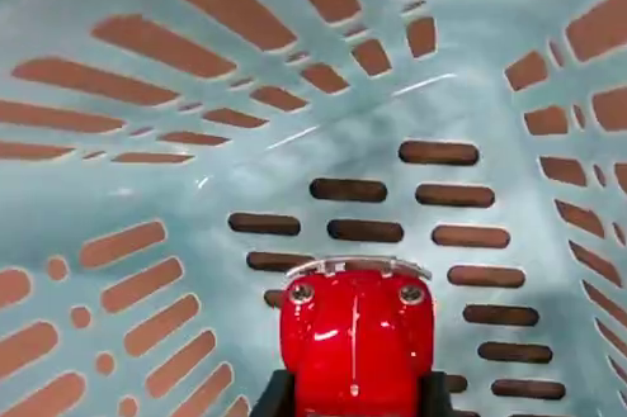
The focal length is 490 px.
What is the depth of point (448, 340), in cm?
25.5
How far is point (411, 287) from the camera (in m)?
0.144
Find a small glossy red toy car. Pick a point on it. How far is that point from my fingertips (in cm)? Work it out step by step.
Where the fingertips would meet: at (361, 396), depth ~ 15.6 cm
Small glossy red toy car: at (356, 314), depth ~ 13.5 cm
Ahead = object depth - fingertip depth = 13.5 - 15.6 = -2.1 cm
Right of the fingertips ~ 0.0 cm
Down from the fingertips ~ -2.9 cm
Distance = sqrt(ahead**2 + right**2 + down**2) = sqrt((-2.1)**2 + 0.0**2 + (-2.9)**2) = 3.6 cm
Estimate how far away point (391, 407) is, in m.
0.128
